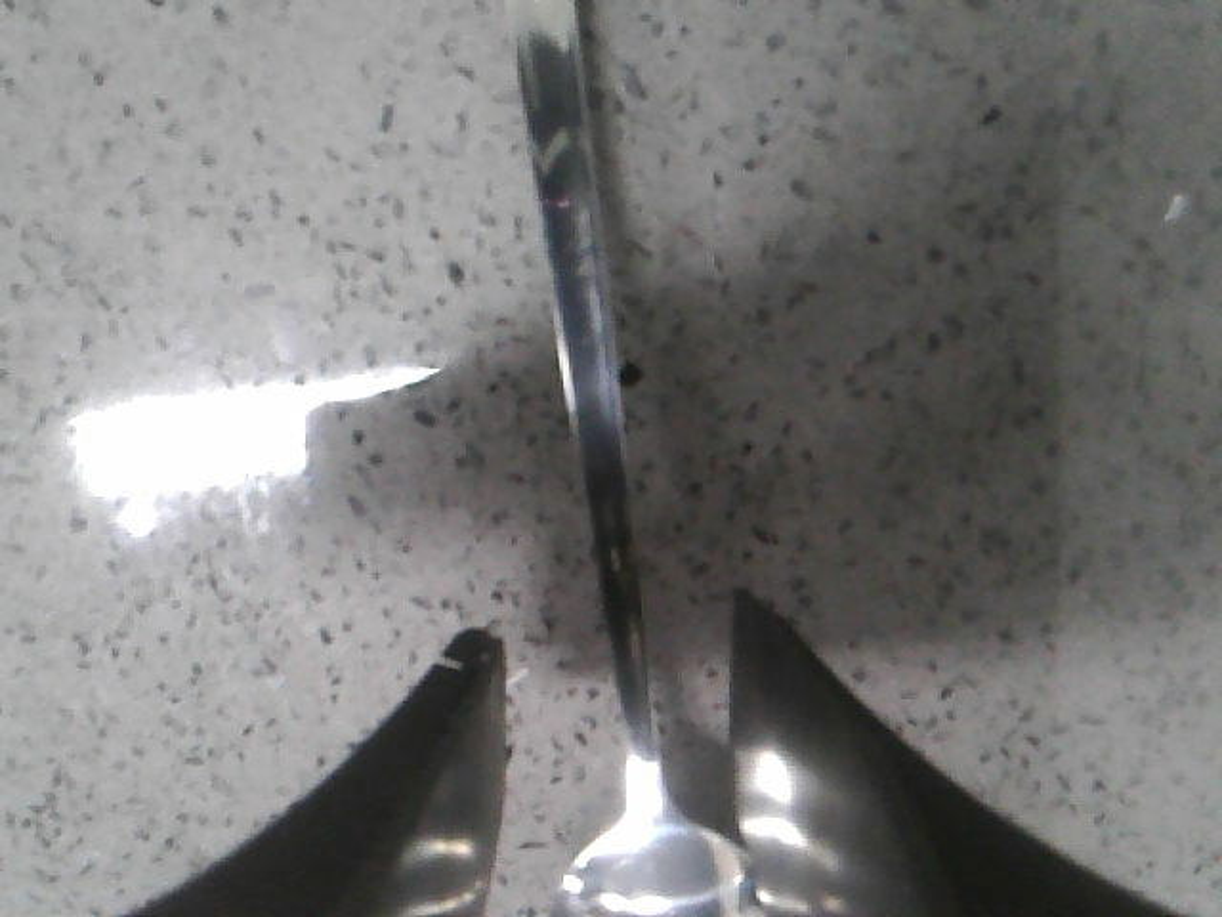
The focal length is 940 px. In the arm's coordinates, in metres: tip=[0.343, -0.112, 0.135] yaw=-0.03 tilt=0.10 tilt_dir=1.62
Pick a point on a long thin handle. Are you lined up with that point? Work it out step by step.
Long thin handle: pixel (579, 306)
Going straight down, the gripper lands at: (628, 611)
Gap right in the image ≈ -0.005 m
Gap up in the image ≈ 0.045 m
Image right, in the arm's axes = (cos(yaw), sin(yaw)) = (cos(-0.03), sin(-0.03)) = (1.000, -0.030)
Image up, in the arm's axes = (-sin(yaw), cos(yaw)) = (0.030, 1.000)
Move = gap right * image right + gap up * image up = -0.005 * (1.000, -0.030) + 0.045 * (0.030, 1.000) = (-0.004, 0.045) m
Goal = tip + move = (0.343, -0.112) + (-0.004, 0.045) = (0.339, -0.067) m
Length of the move = sqrt((-0.004)^2 + 0.045^2) = 0.045 m
Lined up (within 0.02 m)? 0.045 >= 0.02, so no
